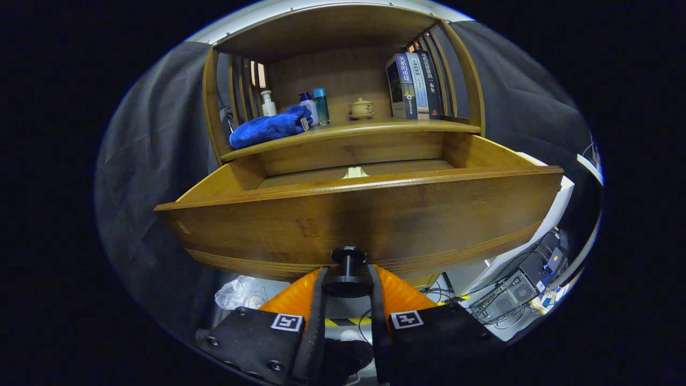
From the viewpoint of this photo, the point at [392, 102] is 497 mm away.
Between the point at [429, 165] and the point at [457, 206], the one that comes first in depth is the point at [457, 206].
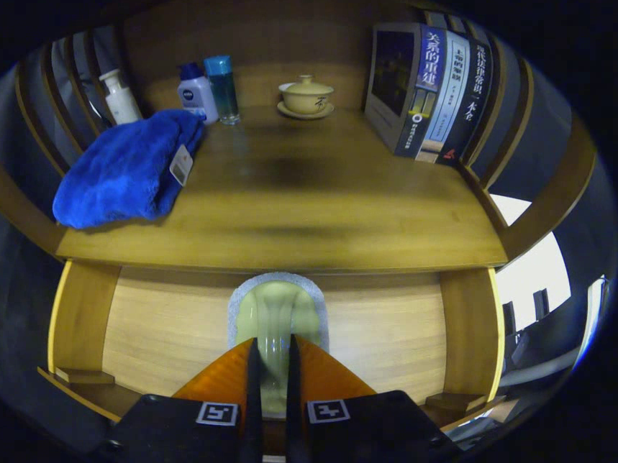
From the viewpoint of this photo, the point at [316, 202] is 226 mm away.
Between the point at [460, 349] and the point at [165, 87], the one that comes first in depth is the point at [460, 349].
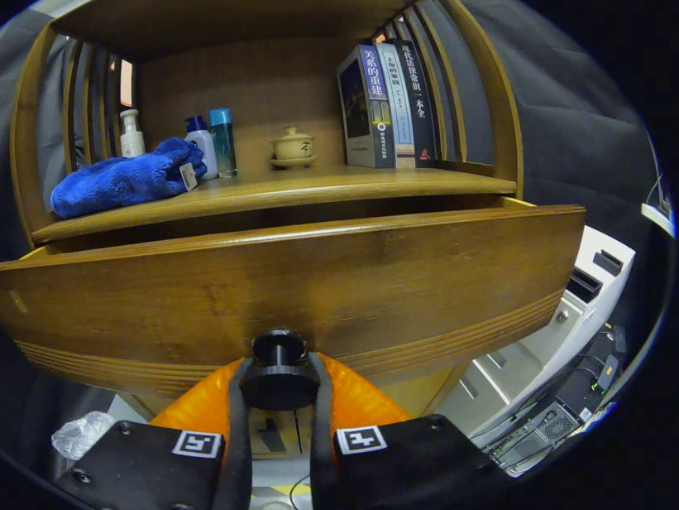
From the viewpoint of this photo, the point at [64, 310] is 100 mm away.
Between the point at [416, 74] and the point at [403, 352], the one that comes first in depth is the point at [403, 352].
